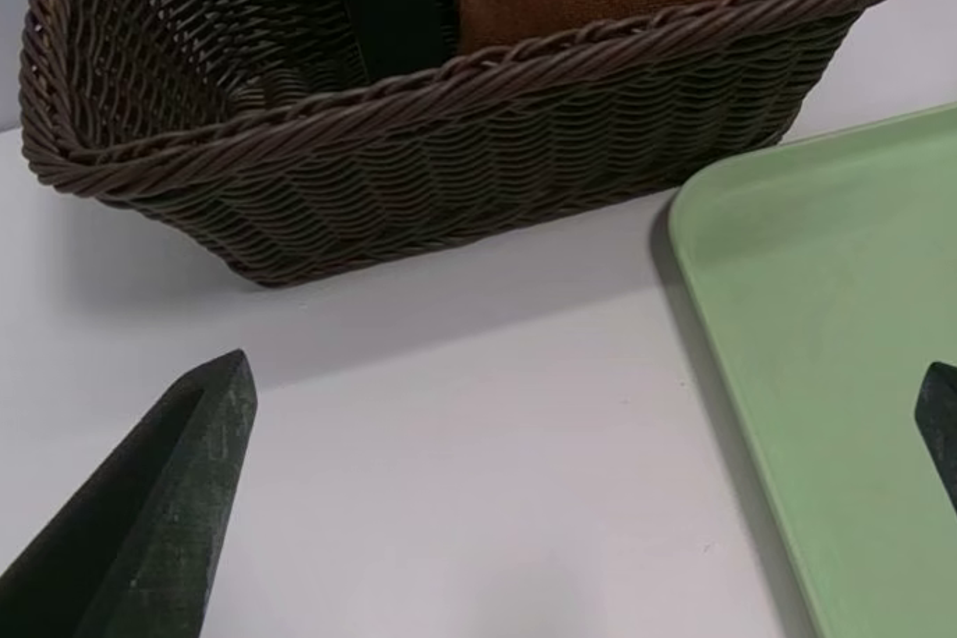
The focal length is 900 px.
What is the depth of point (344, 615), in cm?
28.7
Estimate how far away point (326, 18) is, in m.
0.43
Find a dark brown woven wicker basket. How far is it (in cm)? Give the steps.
Position in the image: (403, 142)
Edges: (21, 93), (804, 93)
Size in pixels = 804 - 21 = 783 px
True size: about 27.0 cm
Depth = focal length * true size / size in pixels = 900 * 27.0 / 783 = 31.0 cm
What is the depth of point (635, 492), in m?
0.29
